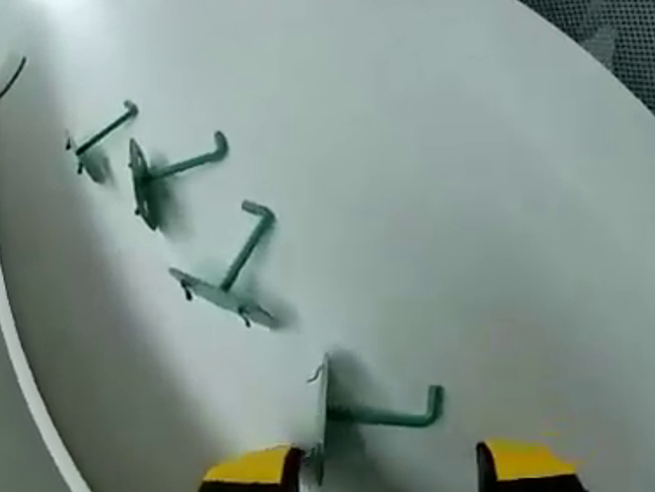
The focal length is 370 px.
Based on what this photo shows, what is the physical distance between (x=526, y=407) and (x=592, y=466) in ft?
0.144

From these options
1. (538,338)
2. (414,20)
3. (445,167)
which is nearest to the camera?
(538,338)

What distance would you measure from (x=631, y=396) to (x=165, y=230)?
21.2cm

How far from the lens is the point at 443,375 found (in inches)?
4.75

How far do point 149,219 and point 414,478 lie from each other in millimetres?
146

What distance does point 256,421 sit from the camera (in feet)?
0.413

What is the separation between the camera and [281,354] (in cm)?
13.2

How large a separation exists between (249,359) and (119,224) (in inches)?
3.66

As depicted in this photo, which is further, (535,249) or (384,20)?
(384,20)

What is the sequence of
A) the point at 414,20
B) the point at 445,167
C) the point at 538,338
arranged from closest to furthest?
the point at 538,338 → the point at 445,167 → the point at 414,20

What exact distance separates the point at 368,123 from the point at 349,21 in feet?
0.237

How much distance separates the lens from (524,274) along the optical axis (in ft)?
0.413

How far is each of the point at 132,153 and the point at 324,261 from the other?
0.098m

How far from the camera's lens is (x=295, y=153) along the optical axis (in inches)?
6.06

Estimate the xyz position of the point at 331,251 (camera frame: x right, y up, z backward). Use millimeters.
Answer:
(2, -2, -139)

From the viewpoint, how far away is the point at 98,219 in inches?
6.43

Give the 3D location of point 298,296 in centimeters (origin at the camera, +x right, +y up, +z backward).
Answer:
(-1.1, -1.9, -13.6)

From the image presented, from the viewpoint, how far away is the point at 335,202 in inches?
5.70

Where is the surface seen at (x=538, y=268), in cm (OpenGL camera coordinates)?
(8.0, -0.8, -12.6)

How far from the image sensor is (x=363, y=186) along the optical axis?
0.476ft

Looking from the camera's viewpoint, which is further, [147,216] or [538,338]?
[147,216]

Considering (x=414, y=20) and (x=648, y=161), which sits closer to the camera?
(x=648, y=161)

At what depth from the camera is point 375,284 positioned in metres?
0.133
